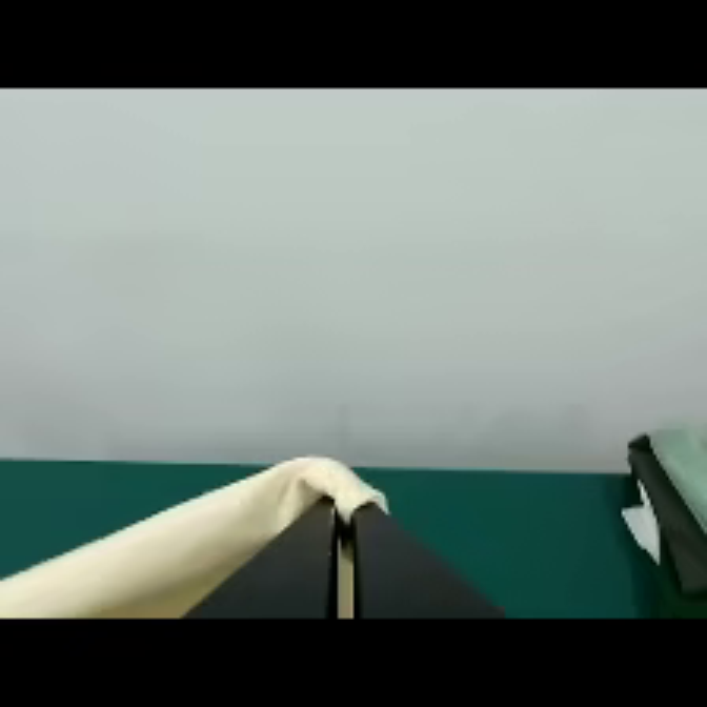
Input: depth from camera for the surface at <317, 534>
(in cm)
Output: Its depth is about 13.3 centimetres.
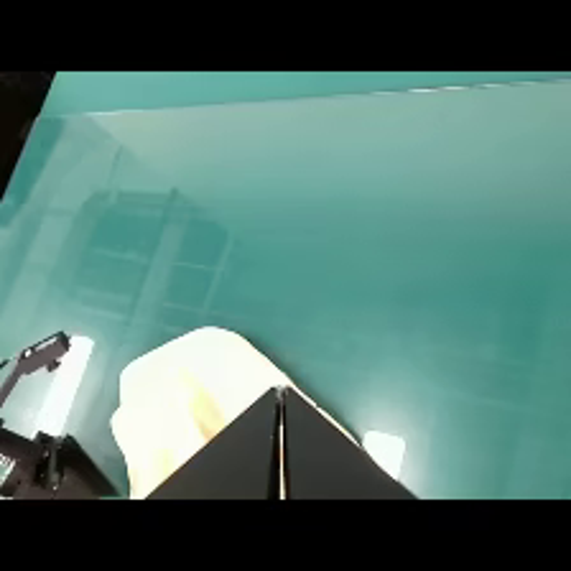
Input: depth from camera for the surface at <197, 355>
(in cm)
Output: Its depth is about 61.0 centimetres.
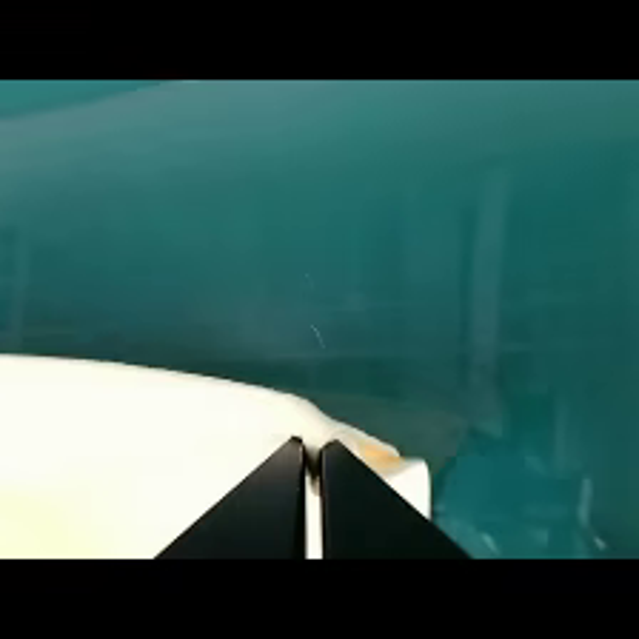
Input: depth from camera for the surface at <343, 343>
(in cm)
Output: Its depth is about 34.5 centimetres.
